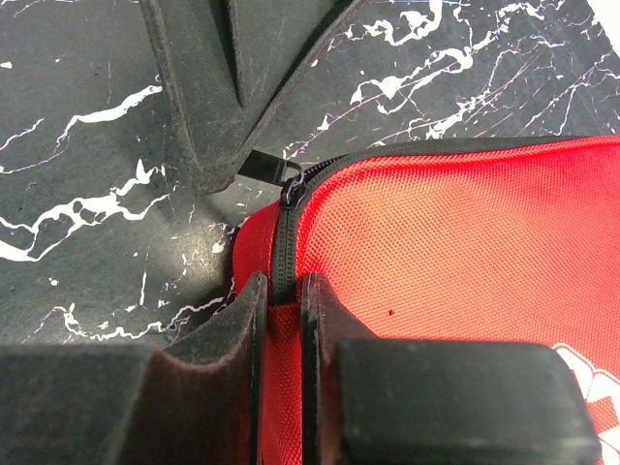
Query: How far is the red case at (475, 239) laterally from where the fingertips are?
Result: right: 80 millimetres
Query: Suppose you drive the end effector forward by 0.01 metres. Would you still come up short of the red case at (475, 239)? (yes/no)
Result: yes
